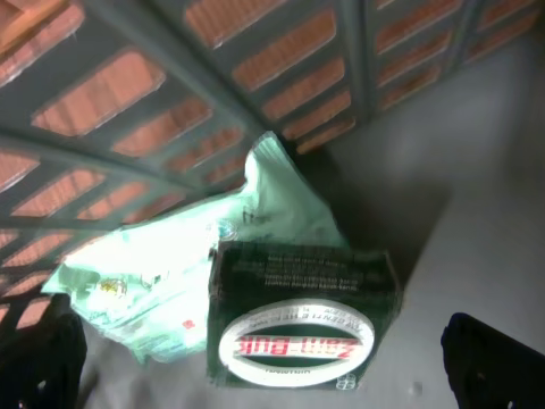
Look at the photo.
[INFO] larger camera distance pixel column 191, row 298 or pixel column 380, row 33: Pixel column 191, row 298
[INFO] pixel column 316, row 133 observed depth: 14 cm
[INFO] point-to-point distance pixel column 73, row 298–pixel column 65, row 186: 7 cm
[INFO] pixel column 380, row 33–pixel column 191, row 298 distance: 12 cm
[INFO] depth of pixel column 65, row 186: 10 cm
